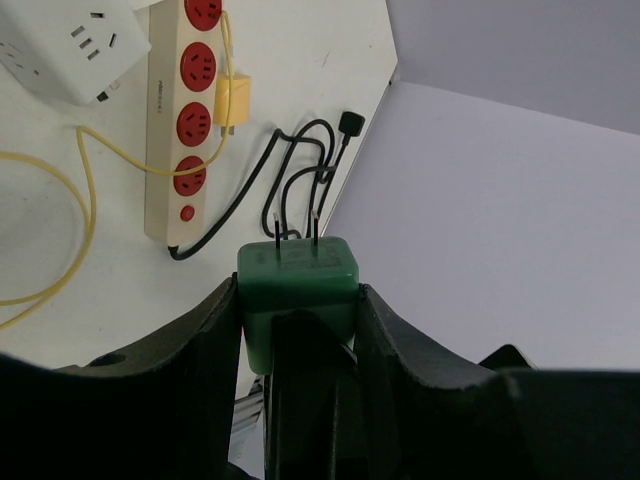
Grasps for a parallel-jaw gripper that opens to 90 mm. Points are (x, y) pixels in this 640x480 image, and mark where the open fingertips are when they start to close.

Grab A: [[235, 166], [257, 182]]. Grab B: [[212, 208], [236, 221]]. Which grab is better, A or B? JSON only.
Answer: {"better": "A", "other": "off_balance"}

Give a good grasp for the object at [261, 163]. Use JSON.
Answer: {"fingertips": [[234, 168], [258, 178]]}

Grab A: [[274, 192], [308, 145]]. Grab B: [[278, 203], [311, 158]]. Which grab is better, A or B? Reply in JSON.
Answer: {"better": "B", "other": "slips"}

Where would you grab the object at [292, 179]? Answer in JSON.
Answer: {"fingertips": [[277, 184], [313, 161]]}

